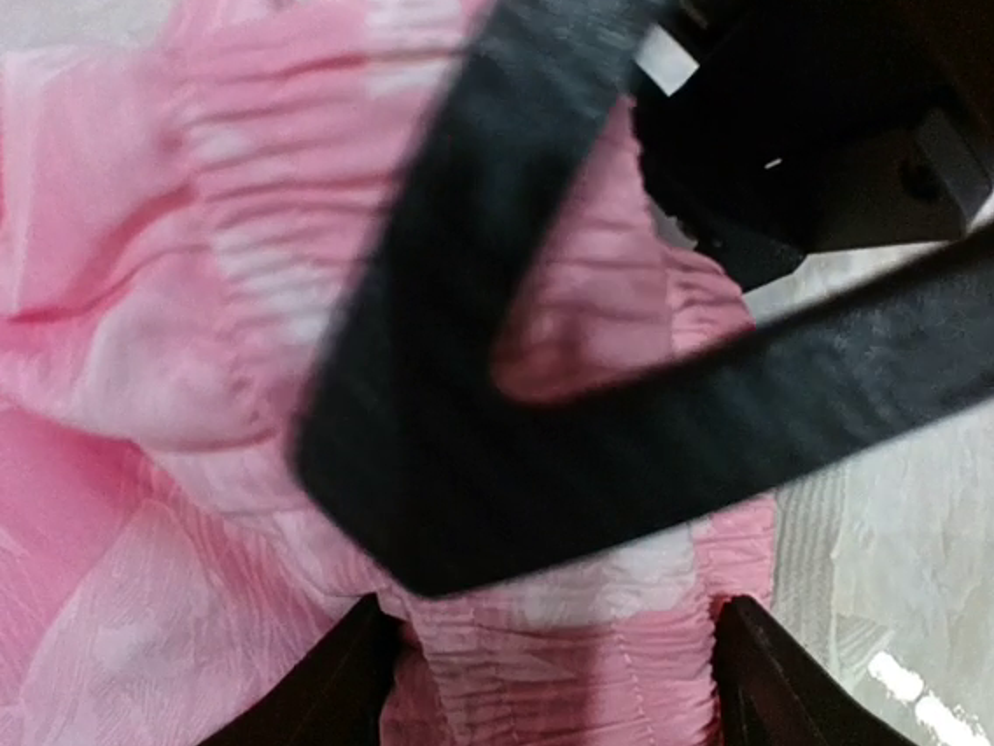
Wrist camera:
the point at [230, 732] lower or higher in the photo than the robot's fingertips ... lower
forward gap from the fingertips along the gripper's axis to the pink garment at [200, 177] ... 1.4 in
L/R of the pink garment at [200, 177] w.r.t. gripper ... left
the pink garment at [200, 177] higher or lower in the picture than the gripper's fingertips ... higher
